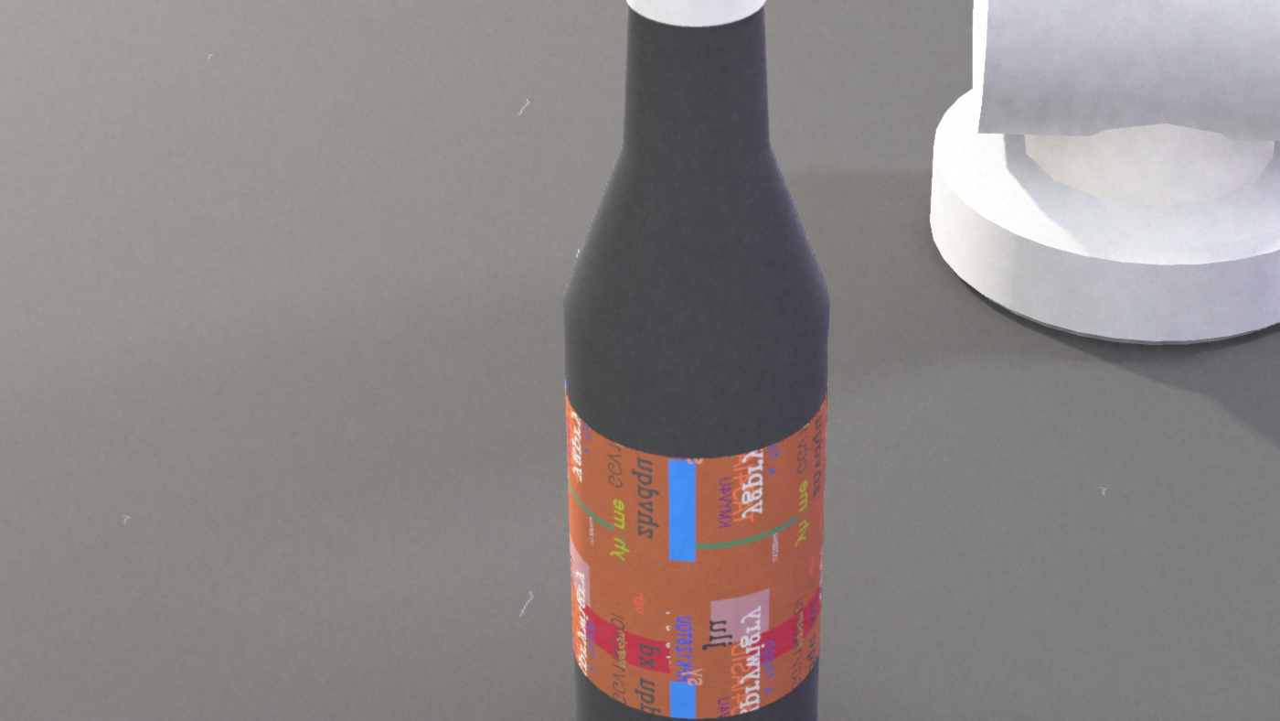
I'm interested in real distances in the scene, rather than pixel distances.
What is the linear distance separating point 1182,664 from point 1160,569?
4.0 centimetres

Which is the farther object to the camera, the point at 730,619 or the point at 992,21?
the point at 992,21

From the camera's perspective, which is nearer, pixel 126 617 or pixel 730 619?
pixel 730 619

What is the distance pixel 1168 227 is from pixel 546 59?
262 millimetres

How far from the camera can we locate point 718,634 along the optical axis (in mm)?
686

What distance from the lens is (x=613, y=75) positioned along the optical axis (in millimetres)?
1047

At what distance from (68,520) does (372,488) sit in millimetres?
85

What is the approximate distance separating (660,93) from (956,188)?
1.001ft

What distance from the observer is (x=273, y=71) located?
1.052 m

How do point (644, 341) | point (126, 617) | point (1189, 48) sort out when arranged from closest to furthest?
point (644, 341) < point (126, 617) < point (1189, 48)

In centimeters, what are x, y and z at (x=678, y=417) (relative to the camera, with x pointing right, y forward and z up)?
(0.9, 65.2, -1.3)

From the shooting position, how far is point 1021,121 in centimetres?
88.9

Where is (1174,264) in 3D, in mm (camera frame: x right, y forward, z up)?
(158, 881, 28)

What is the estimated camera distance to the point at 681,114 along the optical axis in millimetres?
627

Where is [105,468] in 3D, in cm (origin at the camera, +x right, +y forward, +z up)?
(-15.3, 85.4, -3.1)

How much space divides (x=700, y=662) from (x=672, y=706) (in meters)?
0.015

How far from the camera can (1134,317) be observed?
892mm

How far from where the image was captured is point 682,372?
64.6 centimetres

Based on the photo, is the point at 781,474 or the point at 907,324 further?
the point at 907,324

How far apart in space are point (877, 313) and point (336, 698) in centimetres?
23.5

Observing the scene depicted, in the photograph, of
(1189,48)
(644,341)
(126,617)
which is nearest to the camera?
(644,341)

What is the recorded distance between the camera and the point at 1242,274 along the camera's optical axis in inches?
34.91

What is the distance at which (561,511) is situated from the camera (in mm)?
835
